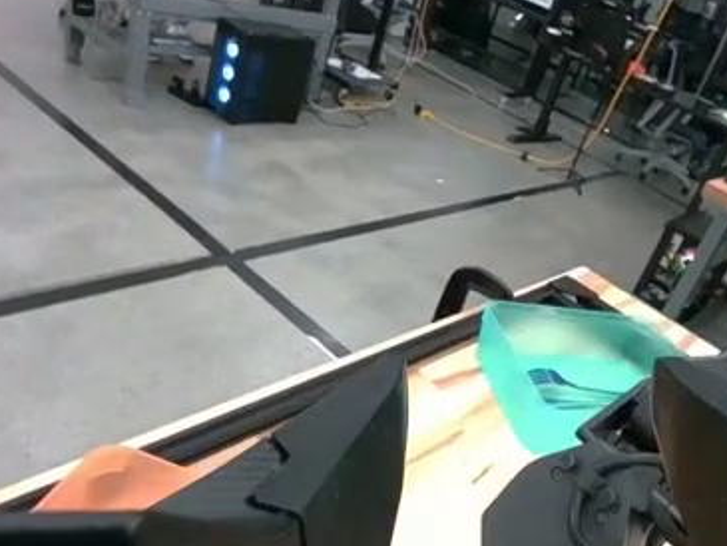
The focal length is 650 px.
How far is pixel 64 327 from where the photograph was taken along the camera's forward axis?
6.096ft

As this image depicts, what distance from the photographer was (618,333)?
784mm

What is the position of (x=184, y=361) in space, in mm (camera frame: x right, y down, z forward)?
(-471, 239, 1841)

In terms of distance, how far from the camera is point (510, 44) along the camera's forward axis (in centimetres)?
514.1

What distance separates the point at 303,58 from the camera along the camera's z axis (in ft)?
11.354

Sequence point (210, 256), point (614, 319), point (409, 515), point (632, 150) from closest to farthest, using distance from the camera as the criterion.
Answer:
point (409, 515)
point (614, 319)
point (210, 256)
point (632, 150)

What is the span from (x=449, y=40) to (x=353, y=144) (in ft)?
7.822

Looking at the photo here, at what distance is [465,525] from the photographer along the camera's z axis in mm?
517

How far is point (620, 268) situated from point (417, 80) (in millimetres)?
2742

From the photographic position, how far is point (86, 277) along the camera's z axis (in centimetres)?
207.0

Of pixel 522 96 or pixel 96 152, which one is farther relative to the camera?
pixel 522 96

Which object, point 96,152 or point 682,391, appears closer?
point 682,391

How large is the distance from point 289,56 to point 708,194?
2.281 metres

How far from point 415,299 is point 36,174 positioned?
1425 millimetres

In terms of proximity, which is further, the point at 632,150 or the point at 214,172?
the point at 632,150

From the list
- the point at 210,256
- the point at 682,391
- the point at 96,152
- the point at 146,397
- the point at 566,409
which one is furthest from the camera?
the point at 96,152

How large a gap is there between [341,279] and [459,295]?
1583 mm

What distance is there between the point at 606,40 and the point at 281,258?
271.6 centimetres

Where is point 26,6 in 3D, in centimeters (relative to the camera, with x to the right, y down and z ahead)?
(-194.4, -156.5, 414.7)

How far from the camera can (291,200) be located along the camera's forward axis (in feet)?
9.361

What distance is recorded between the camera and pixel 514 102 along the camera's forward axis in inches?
213.09

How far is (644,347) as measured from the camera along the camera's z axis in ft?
2.554

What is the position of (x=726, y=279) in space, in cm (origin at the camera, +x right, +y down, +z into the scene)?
(154.0, 2.9, 253.3)
